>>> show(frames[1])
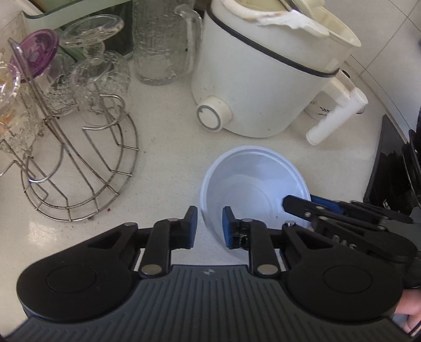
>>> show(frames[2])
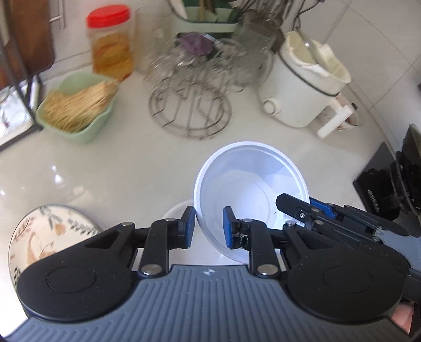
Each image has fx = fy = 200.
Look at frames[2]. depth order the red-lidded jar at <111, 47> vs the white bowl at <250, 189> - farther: the red-lidded jar
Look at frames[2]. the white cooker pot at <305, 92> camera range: 33.8 cm
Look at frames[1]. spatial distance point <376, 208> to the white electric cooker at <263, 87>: 17.4 cm
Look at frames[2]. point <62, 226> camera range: 20.1 cm
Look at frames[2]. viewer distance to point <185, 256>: 25.9 cm
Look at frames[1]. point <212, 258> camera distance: 18.6 cm
